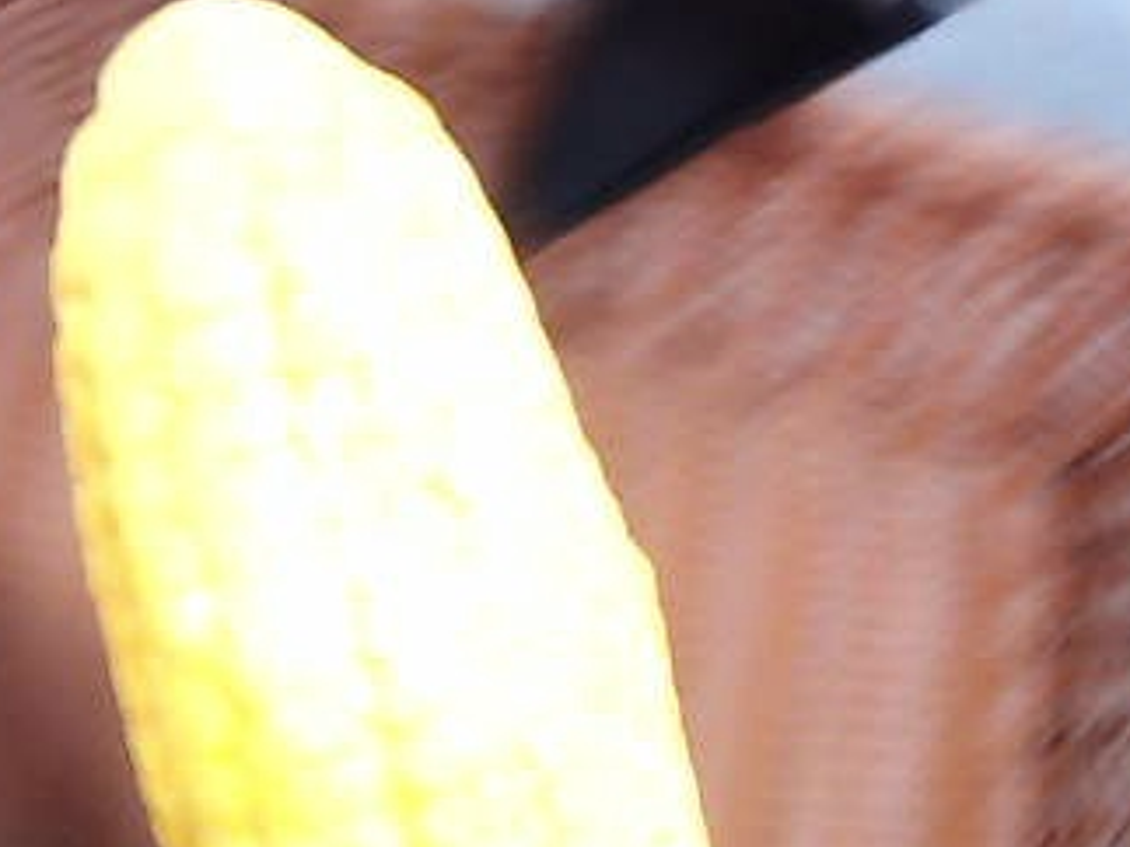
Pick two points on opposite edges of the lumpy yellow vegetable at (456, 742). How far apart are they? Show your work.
True span ≈ 3.5 cm
Endpoints: (153, 817), (673, 690)
Span in pixels = √((673 - 153)² + (817 - 690)²) = 535 px
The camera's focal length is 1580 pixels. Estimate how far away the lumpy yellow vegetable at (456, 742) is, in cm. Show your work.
Distance from the camera = focal length · true span / span in pixels = 1580 · 3.5 / 535 = 10.3 cm
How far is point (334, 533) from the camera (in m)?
0.096
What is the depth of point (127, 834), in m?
0.289
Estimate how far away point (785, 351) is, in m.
0.322
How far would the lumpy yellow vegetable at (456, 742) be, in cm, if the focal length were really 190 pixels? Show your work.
Distance from the camera = focal length · true span / span in pixels = 190 · 3.5 / 535 = 1.2 cm
